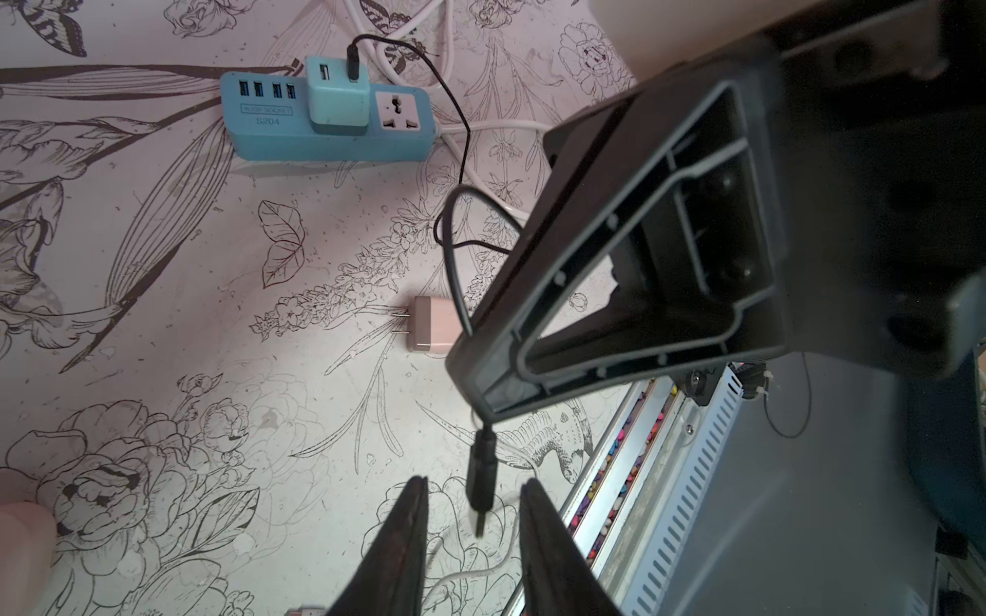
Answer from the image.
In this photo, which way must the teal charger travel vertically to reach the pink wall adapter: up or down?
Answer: down
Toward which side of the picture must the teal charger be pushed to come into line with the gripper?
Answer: right
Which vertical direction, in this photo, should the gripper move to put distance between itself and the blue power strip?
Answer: down
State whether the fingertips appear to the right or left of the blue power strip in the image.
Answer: right
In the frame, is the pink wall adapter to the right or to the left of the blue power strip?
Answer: right
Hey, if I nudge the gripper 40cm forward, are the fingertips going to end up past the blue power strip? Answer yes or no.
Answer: yes
